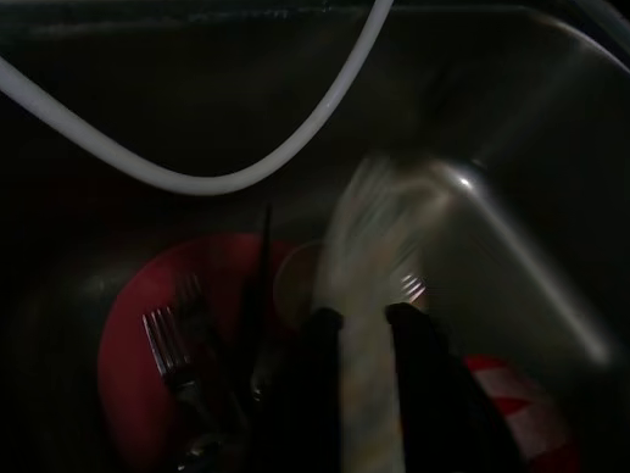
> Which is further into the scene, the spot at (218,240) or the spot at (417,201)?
spot at (417,201)
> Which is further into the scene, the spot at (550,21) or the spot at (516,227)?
spot at (516,227)
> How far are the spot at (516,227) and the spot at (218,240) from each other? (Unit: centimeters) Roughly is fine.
29
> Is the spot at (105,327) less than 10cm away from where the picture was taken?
No.
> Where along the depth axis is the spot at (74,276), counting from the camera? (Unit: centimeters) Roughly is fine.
32
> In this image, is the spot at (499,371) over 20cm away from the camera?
Yes.
